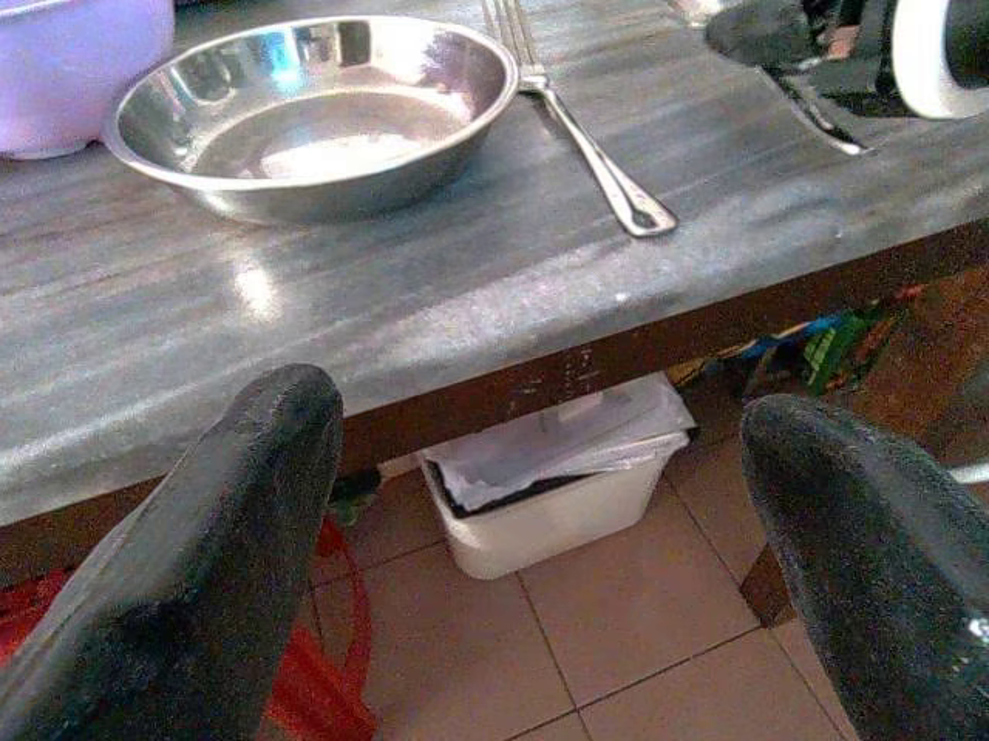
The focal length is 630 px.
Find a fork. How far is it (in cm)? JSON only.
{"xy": [643, 216], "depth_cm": 21.4}
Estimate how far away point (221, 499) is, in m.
0.065
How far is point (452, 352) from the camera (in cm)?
18.1
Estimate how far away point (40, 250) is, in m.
0.220
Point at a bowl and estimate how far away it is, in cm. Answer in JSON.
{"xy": [314, 119], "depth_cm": 26.8}
